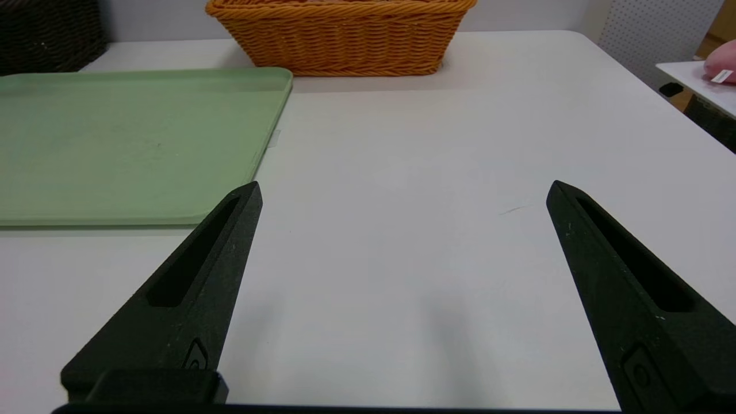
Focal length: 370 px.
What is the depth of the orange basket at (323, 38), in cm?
41.8
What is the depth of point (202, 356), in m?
0.076
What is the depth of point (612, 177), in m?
0.296
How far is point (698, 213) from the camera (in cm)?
26.2
